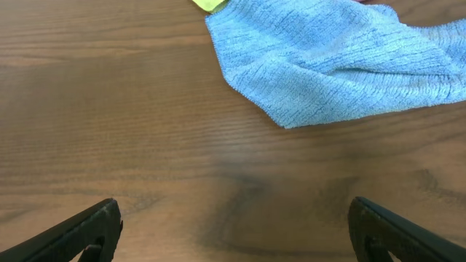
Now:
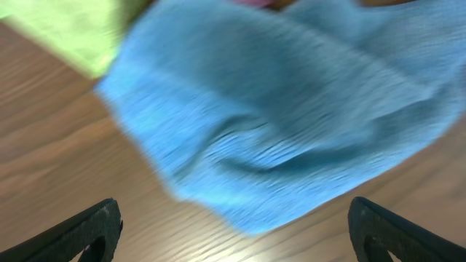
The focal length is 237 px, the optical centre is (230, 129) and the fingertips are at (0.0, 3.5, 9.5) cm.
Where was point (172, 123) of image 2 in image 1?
[245, 43]
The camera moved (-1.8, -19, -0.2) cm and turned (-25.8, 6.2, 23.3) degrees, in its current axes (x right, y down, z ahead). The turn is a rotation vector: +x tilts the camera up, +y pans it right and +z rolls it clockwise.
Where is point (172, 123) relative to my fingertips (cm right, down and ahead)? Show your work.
Match in image 1: (245, 43)
Lens distortion: small
With the camera's turn undone = (245, 43) rotated by (25.8, -6.2, -23.3) degrees = (146, -104)
Shift in y = -104 − 123 = -227 px
Pixels from centre = -104 − 129 = -233 px
Depth = (focal length × move down − pixels from centre × move ahead) ÷ shift = (237 × (-19) − (-233) × (-0.2)) ÷ (-227) = (-4503 − 46.6) ÷ (-227) = -4549.6 ÷ (-227) = 20.0 cm
Right of the camera = (x − centre x) × depth ÷ focal length = (172 − 230) × 20.0 ÷ 237 = -4.9 cm
Down from the camera = (y − centre y) × depth ÷ focal length = (123 − 129) × 20.0 ÷ 237 = -0.5 cm
Offset = (right, down, depth) − fingertips = (-4.9, -0.5, 20.0) − (0.0, 3.5, 9.5) = (-4.9, -4.0, 10.5) cm
Would closing now pinch that exact spot? no
